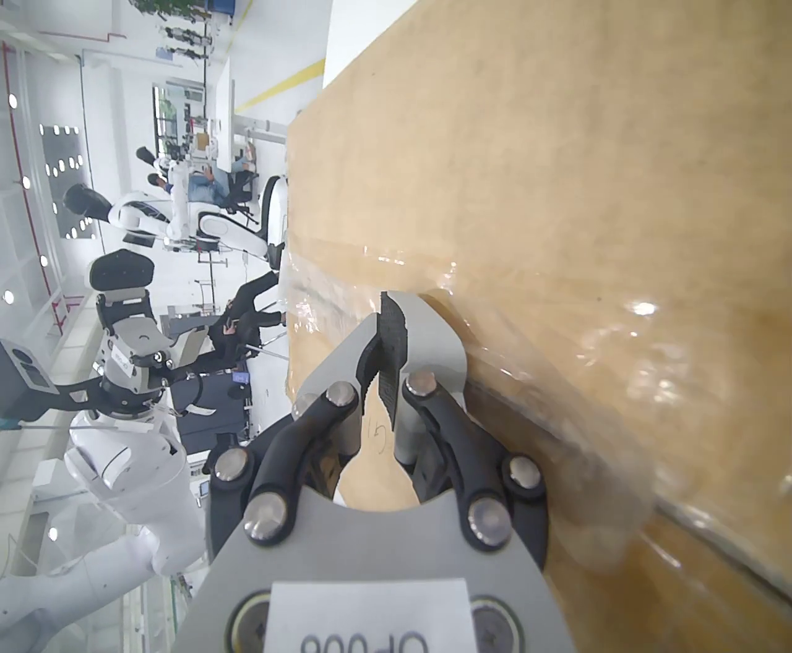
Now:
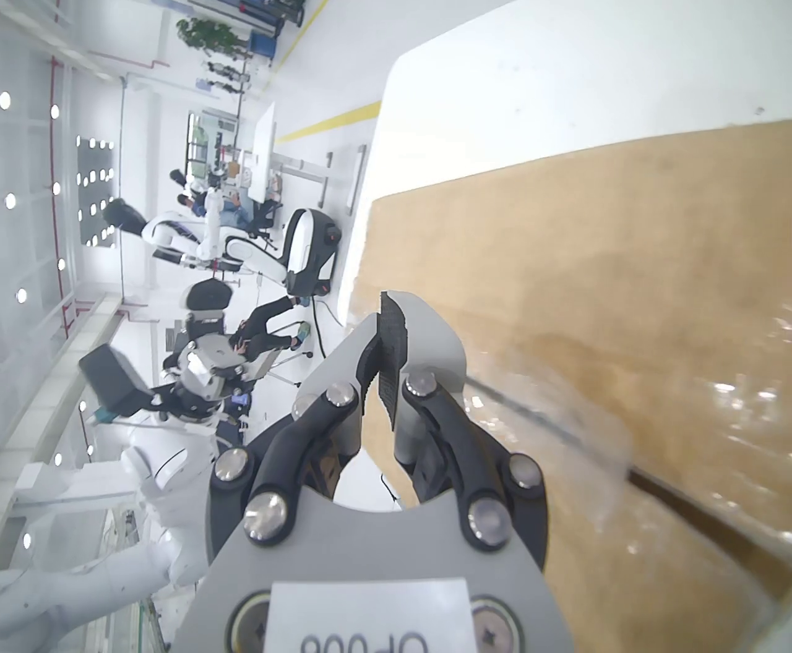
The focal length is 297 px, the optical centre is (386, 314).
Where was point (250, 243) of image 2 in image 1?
[225, 218]
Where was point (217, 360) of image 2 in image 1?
[137, 347]
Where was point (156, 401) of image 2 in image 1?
[81, 398]
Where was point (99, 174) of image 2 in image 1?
[68, 162]
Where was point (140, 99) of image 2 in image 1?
[100, 76]
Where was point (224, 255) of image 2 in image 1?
[198, 233]
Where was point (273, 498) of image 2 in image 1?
on the gripper
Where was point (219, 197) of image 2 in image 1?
[186, 171]
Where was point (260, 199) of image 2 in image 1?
[229, 169]
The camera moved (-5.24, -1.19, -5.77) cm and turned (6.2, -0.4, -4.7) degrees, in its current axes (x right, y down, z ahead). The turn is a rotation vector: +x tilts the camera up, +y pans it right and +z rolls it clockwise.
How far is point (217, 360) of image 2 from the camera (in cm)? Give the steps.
Same point in image 1: (137, 347)
Lens distortion: too large to triangulate
Depth by eye ≈ 34.0 cm
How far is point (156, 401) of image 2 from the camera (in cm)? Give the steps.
Same point in image 1: (81, 398)
Lens distortion: too large to triangulate
Depth by eye ≈ 33.8 cm
